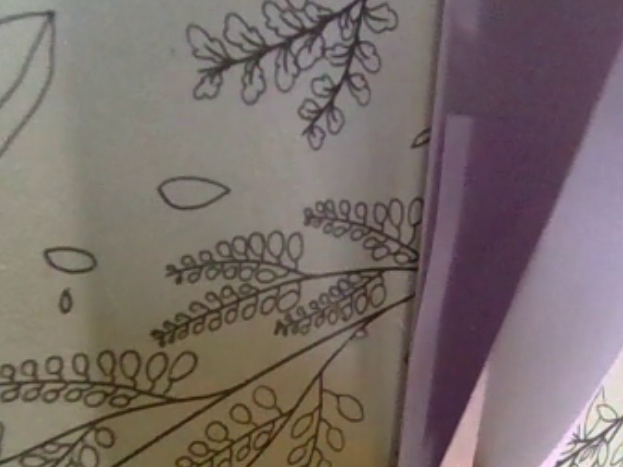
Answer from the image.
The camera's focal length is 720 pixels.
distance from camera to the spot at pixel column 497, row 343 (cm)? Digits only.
9.6

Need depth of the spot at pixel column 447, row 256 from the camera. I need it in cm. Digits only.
9.0

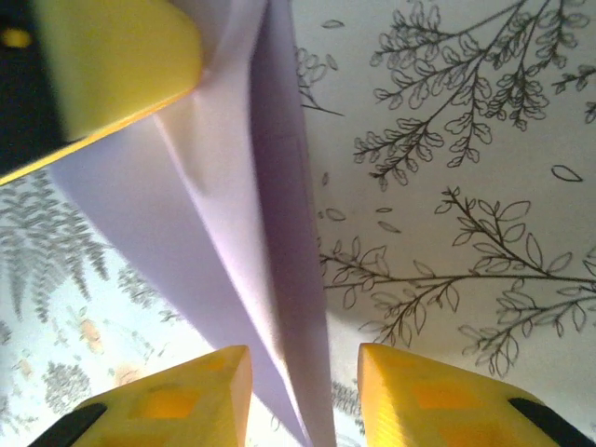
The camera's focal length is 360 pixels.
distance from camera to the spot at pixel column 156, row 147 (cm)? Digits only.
11.3

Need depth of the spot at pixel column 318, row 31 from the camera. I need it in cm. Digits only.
8.4

